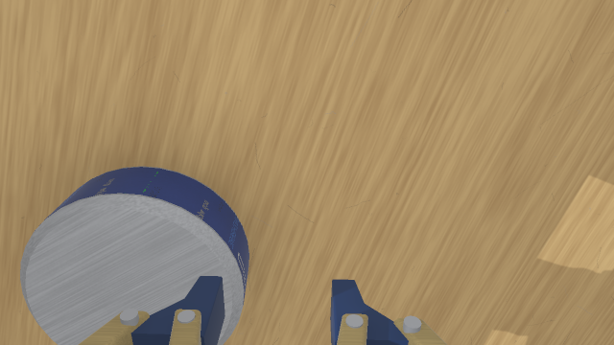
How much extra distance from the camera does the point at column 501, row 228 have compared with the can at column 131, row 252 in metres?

~0.043 m

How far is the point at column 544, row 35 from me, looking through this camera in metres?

~0.171 m

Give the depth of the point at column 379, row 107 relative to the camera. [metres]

~0.179 m

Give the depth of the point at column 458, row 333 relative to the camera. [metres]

~0.226 m

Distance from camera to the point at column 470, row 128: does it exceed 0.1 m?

yes

